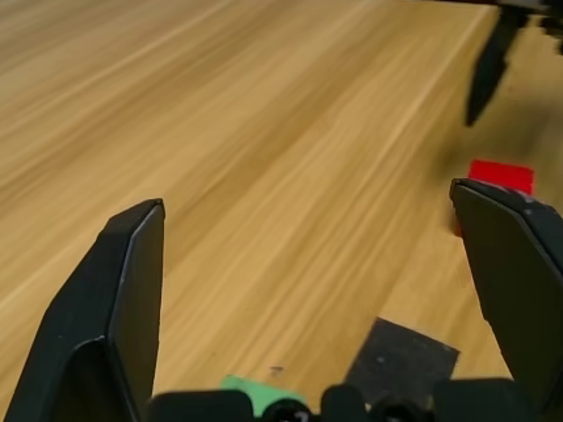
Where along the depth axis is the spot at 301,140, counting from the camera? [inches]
Estimated at 18.9 inches.

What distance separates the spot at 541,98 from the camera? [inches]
About 19.9 inches.

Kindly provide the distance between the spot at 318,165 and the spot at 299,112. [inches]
Approximately 3.6 inches.

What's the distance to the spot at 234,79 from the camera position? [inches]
22.9 inches from the camera.

